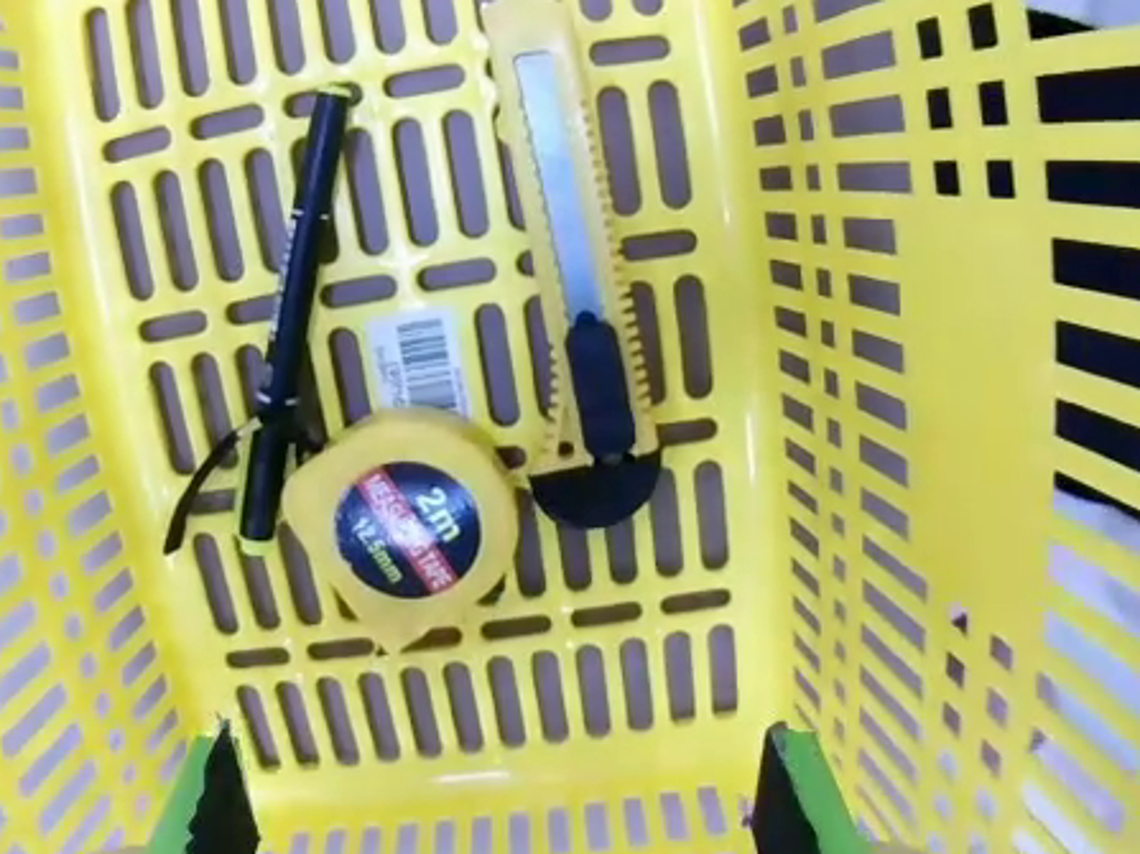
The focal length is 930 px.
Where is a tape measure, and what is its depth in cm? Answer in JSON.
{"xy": [399, 513], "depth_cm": 24.5}
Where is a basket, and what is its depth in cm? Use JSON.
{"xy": [955, 138], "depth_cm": 13.3}
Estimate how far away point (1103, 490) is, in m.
0.11
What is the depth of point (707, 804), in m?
0.27
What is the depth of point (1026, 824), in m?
0.14
